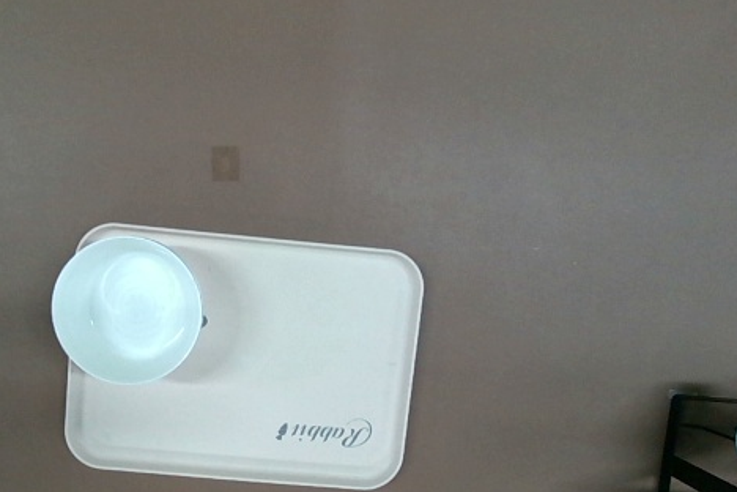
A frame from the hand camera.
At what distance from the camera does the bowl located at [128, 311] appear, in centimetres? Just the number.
52.6
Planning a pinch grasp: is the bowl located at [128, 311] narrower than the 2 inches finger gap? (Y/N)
N
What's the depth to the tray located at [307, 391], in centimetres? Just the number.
55.9
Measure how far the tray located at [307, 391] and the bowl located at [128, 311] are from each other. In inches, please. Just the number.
6.9
